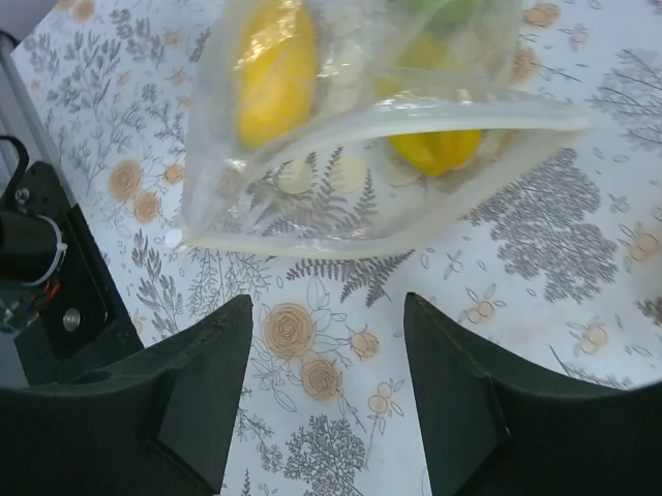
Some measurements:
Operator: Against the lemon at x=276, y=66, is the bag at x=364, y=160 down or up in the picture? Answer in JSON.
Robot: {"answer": "down"}
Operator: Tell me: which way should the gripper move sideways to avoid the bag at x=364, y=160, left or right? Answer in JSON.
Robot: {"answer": "left"}
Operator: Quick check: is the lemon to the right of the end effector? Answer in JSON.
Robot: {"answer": false}
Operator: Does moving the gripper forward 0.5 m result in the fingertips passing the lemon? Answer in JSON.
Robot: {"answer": true}
